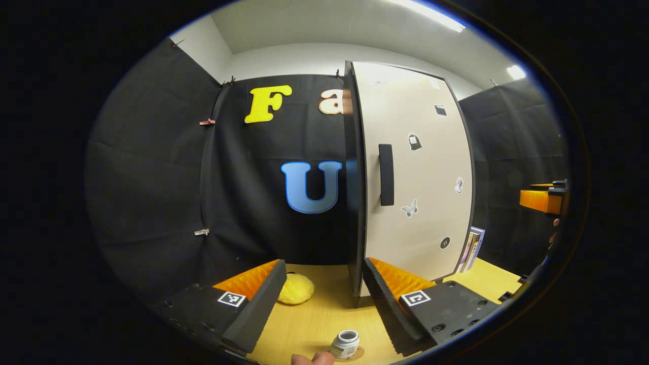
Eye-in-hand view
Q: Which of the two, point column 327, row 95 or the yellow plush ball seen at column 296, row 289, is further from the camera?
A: Point column 327, row 95
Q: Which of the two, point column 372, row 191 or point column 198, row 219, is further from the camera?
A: Point column 198, row 219
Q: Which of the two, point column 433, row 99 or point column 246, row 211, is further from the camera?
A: Point column 246, row 211
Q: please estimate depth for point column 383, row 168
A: About 33.2 centimetres
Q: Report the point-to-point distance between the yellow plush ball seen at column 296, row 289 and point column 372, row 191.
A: About 45.9 centimetres
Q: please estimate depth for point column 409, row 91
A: About 34.4 centimetres
